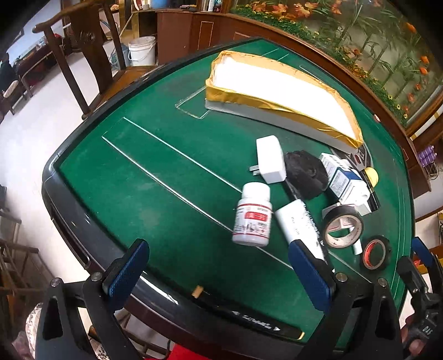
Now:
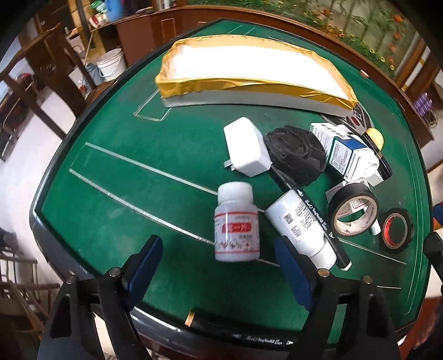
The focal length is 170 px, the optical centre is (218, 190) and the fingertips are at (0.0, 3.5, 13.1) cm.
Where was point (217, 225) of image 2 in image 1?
[241, 212]
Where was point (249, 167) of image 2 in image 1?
[270, 175]
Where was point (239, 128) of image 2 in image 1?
[269, 143]
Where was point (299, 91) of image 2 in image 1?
[317, 124]
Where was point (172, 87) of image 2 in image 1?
[218, 93]
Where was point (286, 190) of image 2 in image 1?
[292, 199]
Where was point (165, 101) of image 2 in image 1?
[207, 103]
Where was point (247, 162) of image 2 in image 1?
[271, 171]
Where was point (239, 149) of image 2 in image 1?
[266, 159]
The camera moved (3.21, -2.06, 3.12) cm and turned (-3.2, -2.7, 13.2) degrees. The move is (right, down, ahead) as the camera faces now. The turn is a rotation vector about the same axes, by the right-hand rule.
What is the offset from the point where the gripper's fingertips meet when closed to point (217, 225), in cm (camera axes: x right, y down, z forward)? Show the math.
Match in image 1: (241, 212)
Lens distortion: small
Without the rotation = (241, 212) rotated by (3.2, 2.7, -13.2) degrees = (252, 196)
Parallax in x = 252 − 217 = 35 px
Pixels from centre = 252 − 218 = 34 px
Depth = (focal length × move right − pixels from centre × move ahead) ÷ parallax = (170 × 3.21 − 34 × 3.12) ÷ 35 = (545.7 − 106.08) ÷ 35 = 439.62 ÷ 35 = 12.6 cm
Right of the camera = (x − centre x) × depth ÷ focal length = (217 − 218) × 12.6 ÷ 170 = -0.1 cm
Down from the camera = (y − centre y) × depth ÷ focal length = (225 − 190) × 12.6 ÷ 170 = 2.6 cm
From the fingertips = (right, down, depth) − fingertips = (-0.1, 2.6, 12.6) − (0.0, 3.5, 13.1) = (-0.1, -0.9, -0.5) cm
Is that point where the fingertips would close? yes
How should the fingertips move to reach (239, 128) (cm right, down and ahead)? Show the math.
Match in image 1: (269, 143)
Lens distortion: small
Without the rotation = (269, 143) rotated by (3.2, 2.7, -13.2) degrees = (265, 120)
Parallax in x = 265 − 239 = 26 px
Pixels from centre = 265 − 218 = 47 px
Depth = (focal length × move right − pixels from centre × move ahead) ÷ parallax = (170 × 3.21 − 47 × 3.12) ÷ 26 = (545.7 − 146.64) ÷ 26 = 399.06 ÷ 26 = 15.3 cm
Right of the camera ≈ 2.0 cm
Down from the camera ≈ -5.9 cm
From the fingertips = (right, down, depth) − fingertips = (2.0, -5.9, 15.3) − (0.0, 3.5, 13.1) = (2.0, -9.4, 2.2) cm
Is that point where the fingertips would close? no
